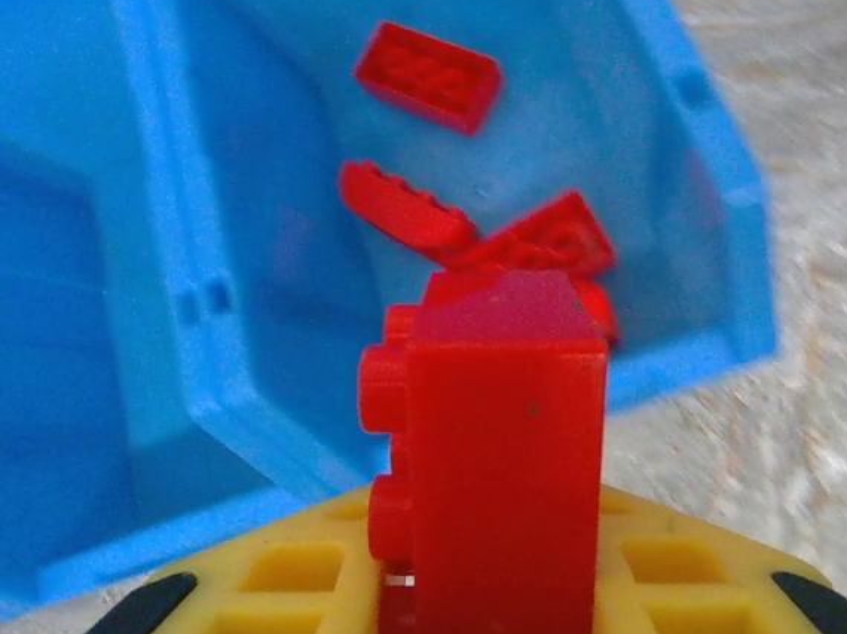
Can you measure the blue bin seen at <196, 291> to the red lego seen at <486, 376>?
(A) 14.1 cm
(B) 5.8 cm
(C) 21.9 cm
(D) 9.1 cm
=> (A)
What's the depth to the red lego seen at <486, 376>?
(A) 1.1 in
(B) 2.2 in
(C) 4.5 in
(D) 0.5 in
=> (B)
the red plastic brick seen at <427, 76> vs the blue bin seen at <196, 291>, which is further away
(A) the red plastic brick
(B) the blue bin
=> (A)
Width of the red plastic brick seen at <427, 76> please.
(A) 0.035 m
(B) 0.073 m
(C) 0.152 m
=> (A)
